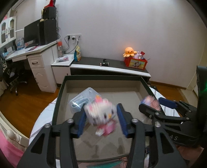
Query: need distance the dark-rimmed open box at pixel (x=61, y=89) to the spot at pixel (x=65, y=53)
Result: 123.9 cm
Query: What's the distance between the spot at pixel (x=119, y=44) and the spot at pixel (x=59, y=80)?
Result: 110.0 cm
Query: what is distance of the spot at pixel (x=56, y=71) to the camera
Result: 100.6 cm
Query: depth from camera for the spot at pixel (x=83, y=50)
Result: 119.5 cm
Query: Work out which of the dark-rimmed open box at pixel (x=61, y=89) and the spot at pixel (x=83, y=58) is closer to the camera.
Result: the dark-rimmed open box at pixel (x=61, y=89)
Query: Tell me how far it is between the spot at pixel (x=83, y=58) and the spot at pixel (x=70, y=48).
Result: 27.8 cm
